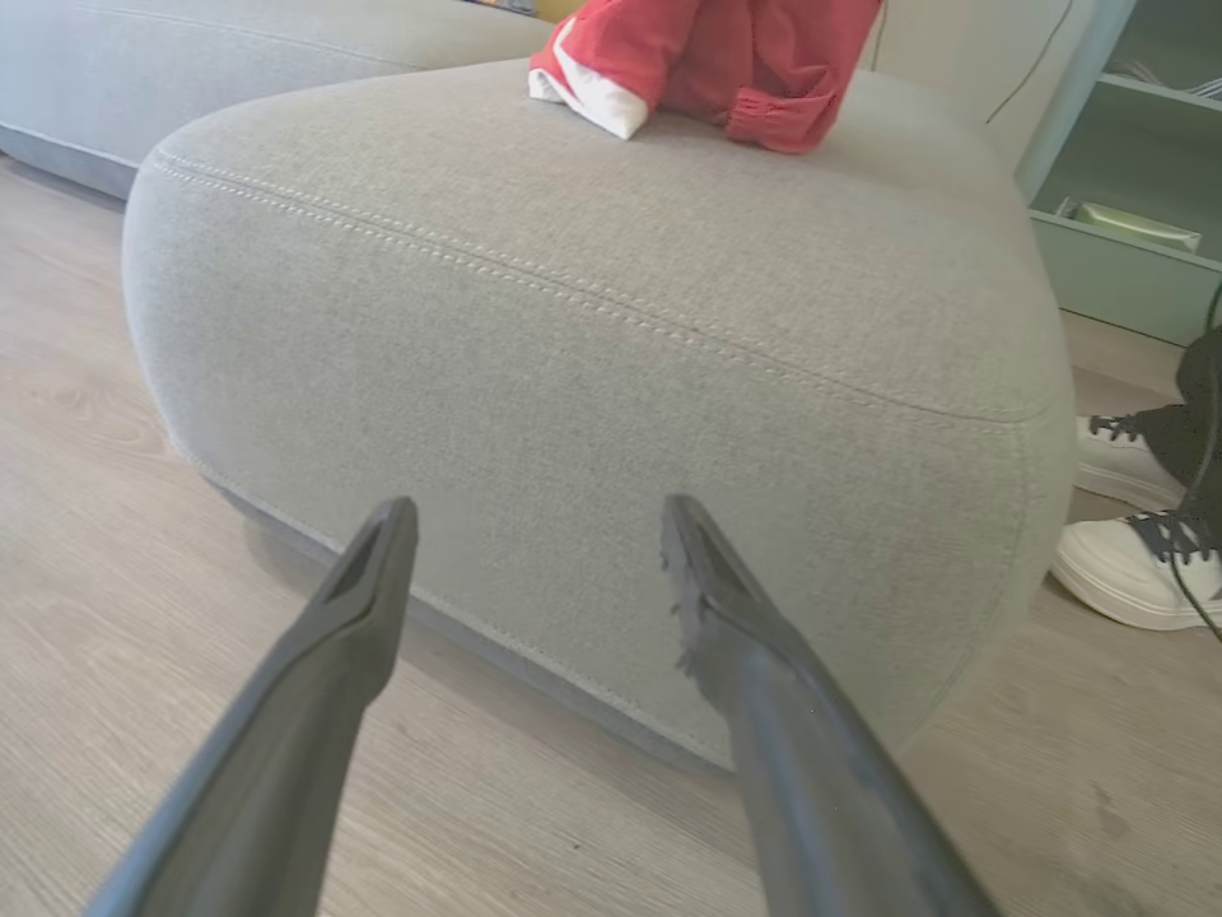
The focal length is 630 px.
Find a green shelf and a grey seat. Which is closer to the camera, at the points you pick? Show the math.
Green shelf: at (1130, 279), depth ≈ 126.4 cm
Grey seat: at (639, 331), depth ≈ 25.5 cm
Compare the depths: 25.5 < 126.4
Closer: grey seat
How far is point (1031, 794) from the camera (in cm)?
46.2
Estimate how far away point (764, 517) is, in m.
0.250
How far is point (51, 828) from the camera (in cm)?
37.2
